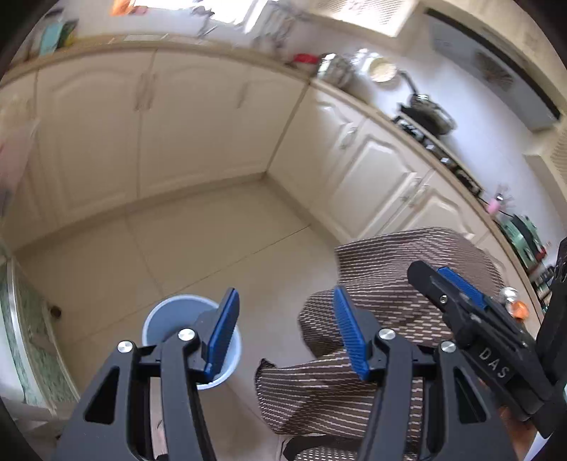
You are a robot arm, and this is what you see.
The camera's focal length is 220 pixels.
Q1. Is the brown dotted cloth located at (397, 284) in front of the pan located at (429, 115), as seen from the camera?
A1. Yes.

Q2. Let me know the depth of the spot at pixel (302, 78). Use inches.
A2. Roughly 38.3 in.

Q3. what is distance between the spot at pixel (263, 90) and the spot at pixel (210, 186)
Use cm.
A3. Roughly 60.1 cm.

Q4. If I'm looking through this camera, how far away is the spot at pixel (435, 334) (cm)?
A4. Roughly 19.5 cm.

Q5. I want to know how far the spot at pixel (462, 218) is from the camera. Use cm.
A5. Roughly 75.8 cm.

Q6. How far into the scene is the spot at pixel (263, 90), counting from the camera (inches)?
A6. Roughly 34.9 in.

